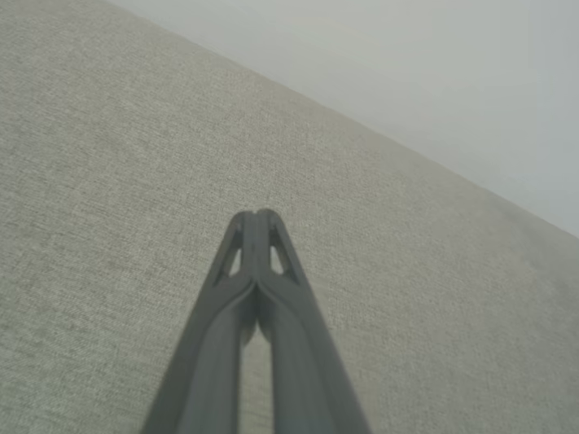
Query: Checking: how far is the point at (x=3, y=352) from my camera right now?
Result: 152 mm.
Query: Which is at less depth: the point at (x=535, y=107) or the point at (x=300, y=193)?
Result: The point at (x=300, y=193).
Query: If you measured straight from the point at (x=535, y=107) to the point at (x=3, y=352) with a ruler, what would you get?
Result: 772 mm.
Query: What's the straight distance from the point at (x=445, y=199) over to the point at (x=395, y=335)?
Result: 216 mm.
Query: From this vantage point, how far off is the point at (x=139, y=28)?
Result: 381 mm.
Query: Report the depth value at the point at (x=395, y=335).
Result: 254 mm.
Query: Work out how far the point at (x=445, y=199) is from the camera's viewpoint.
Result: 423 mm.
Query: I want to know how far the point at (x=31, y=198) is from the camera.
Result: 195 mm.
